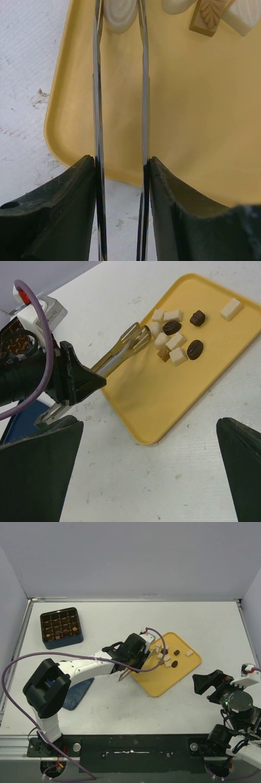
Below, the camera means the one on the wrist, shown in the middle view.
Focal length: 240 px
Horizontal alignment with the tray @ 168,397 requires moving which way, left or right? right
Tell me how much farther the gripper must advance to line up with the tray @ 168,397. approximately 18.1 centimetres
